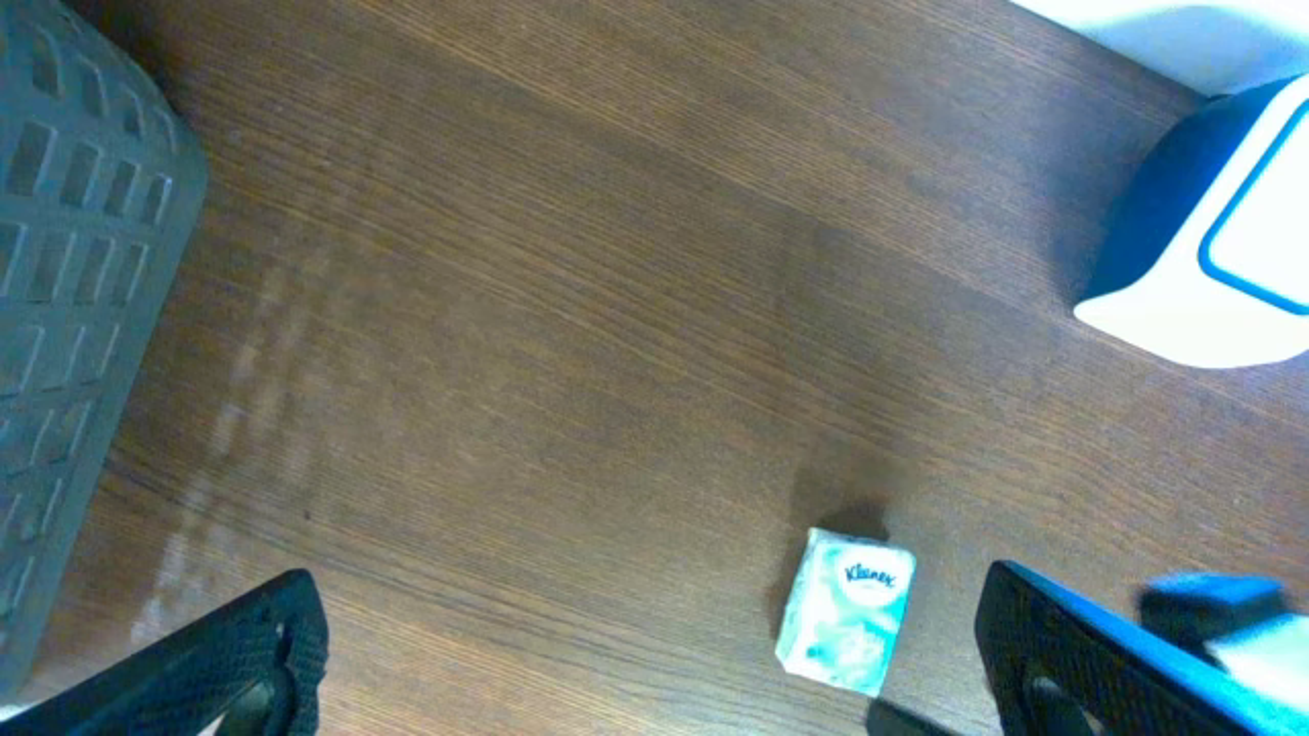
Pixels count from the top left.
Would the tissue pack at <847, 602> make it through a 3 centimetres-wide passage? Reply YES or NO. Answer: NO
